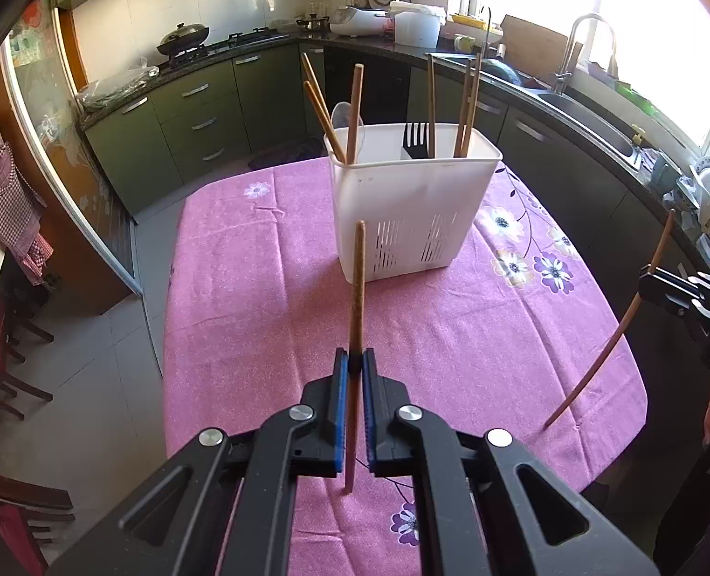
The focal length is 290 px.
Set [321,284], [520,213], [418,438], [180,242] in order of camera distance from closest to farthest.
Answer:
[418,438] → [321,284] → [180,242] → [520,213]

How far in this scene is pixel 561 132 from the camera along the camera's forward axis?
20.13 inches

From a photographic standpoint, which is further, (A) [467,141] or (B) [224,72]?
(B) [224,72]

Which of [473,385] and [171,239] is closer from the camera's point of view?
[473,385]

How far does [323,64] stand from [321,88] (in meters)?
0.165

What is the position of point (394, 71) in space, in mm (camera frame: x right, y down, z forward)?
(151, -824, 855)

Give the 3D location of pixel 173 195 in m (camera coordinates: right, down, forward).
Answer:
(-1.132, -0.578, 1.460)

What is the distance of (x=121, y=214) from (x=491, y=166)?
1823mm

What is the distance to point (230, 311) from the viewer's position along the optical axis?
298 mm

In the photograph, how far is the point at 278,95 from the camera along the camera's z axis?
4.572 ft

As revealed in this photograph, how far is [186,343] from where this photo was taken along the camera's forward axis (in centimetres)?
27.5

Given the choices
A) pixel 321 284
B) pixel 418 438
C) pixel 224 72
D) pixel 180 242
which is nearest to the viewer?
pixel 418 438

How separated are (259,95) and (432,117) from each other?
1.599 m

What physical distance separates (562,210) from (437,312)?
2.155 ft

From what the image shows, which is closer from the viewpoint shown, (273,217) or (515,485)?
(515,485)

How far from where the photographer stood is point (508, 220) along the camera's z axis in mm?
384

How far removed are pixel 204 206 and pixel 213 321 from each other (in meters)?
0.213

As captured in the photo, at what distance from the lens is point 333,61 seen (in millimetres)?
1079

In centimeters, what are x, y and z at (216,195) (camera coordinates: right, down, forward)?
(-22.5, -15.0, 41.1)

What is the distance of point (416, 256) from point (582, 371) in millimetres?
253

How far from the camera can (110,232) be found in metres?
0.988

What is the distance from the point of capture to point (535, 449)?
21.4 centimetres

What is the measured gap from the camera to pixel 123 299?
110.4 cm
